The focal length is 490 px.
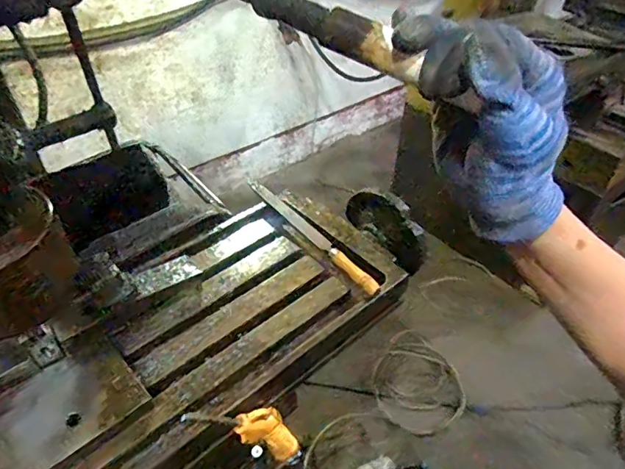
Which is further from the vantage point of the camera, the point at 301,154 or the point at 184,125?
the point at 301,154

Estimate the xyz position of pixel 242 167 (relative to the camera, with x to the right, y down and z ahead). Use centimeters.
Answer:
(-32.1, -30.5, 222.0)

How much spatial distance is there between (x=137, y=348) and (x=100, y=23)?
1.301 metres

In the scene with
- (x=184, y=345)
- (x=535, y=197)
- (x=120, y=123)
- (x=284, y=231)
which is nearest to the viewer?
(x=535, y=197)

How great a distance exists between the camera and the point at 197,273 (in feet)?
1.920

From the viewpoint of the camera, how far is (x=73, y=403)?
47.3 centimetres

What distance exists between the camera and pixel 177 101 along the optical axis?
71.45 inches

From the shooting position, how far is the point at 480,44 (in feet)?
0.712

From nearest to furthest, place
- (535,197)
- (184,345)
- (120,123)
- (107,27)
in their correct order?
(535,197) < (184,345) < (107,27) < (120,123)

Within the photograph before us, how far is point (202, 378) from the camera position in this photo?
51.1cm

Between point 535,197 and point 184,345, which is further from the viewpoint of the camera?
point 184,345

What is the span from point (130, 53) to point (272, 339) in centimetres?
135.8

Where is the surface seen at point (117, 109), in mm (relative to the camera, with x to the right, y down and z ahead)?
(-666, -428, 1654)

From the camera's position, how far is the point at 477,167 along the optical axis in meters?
0.263

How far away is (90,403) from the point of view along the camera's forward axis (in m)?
0.474

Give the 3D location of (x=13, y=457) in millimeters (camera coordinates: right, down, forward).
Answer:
(-267, 199, 433)

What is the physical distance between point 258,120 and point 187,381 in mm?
1781

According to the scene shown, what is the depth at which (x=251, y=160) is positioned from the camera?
7.400 ft

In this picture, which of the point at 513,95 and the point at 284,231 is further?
the point at 284,231

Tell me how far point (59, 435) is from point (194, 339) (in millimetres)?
155

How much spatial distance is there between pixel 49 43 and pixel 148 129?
44.4cm

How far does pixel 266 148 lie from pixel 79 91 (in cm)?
90.5

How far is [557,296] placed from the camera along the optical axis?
0.317 meters
